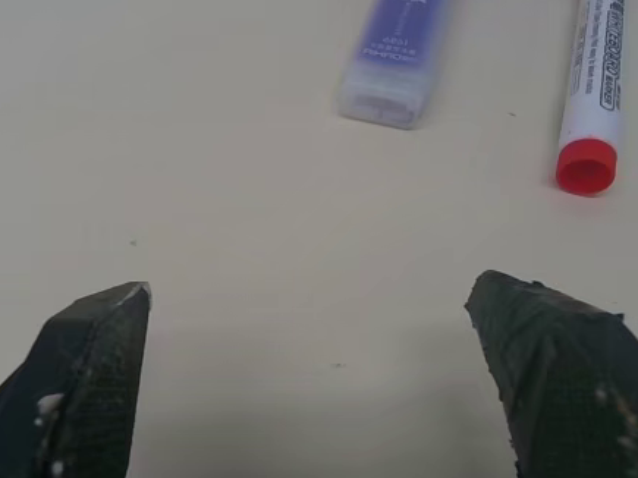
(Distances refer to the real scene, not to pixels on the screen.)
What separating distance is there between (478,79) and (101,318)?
0.151 m

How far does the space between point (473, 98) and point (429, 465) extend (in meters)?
0.119

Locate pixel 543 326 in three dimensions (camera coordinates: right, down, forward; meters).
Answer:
(0.031, 0.012, 0.083)

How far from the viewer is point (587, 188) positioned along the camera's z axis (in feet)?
0.524

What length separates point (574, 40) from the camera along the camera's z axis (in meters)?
0.204

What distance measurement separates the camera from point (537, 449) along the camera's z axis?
80 mm

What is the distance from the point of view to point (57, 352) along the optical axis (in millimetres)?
69

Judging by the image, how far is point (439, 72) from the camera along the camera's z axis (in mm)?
191

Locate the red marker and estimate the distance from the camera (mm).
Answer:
(596,62), 174 mm

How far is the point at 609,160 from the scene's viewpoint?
0.154 meters

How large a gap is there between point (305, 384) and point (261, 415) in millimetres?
11

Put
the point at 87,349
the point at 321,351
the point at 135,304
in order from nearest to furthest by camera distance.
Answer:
1. the point at 87,349
2. the point at 135,304
3. the point at 321,351

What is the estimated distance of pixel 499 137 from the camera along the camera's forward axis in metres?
0.174

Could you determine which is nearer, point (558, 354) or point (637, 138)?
point (558, 354)

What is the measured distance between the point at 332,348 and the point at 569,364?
57 mm

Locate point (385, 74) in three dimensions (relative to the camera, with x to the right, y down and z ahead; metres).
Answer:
(0.019, -0.047, 0.169)

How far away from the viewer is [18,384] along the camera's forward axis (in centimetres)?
6.4

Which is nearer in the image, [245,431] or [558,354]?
[558,354]
